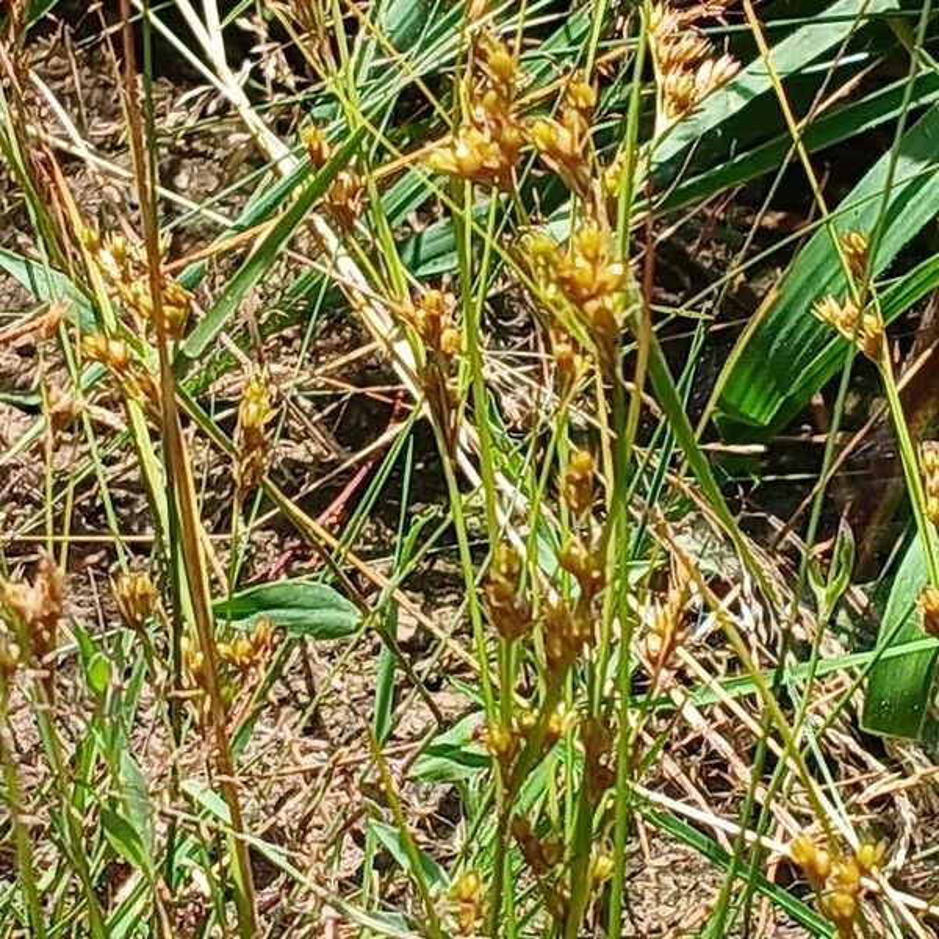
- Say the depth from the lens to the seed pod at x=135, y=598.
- 24.3 cm
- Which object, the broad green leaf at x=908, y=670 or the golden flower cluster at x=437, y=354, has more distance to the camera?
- the broad green leaf
